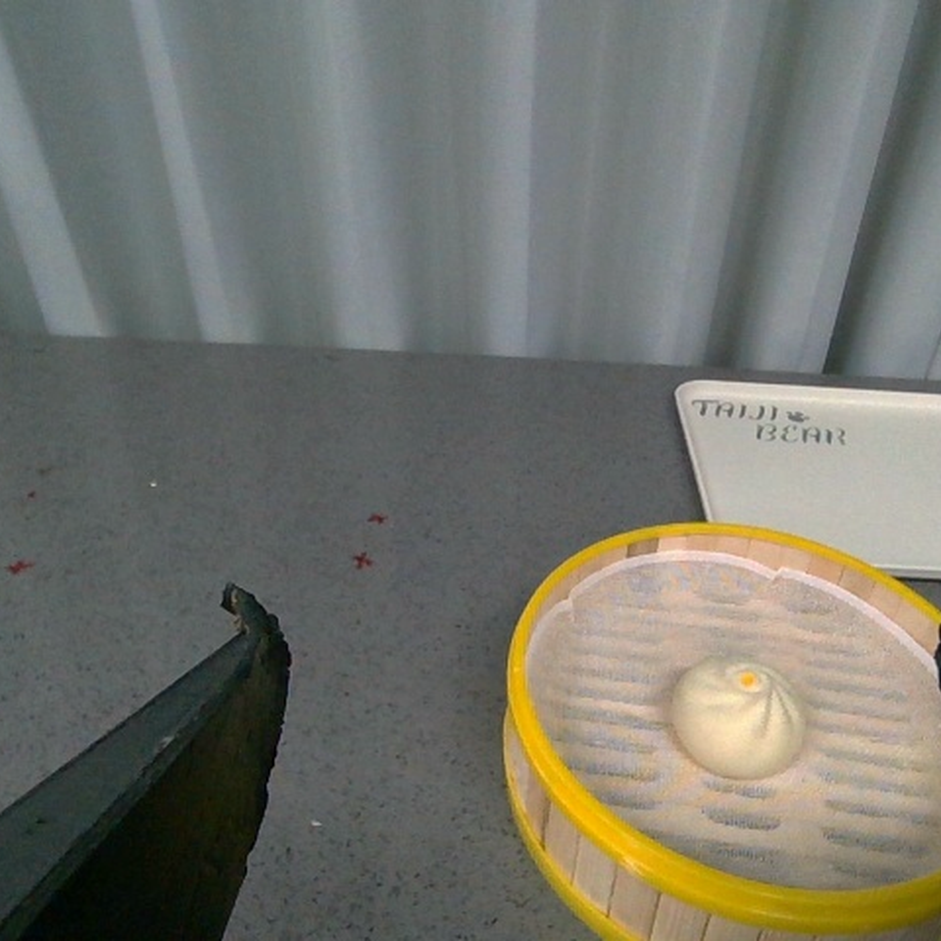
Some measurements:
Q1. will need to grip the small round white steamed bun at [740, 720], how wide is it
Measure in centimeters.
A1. Best guess: 5.8 cm.

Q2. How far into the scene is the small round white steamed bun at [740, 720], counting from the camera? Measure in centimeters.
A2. Roughly 33.6 cm from the viewpoint.

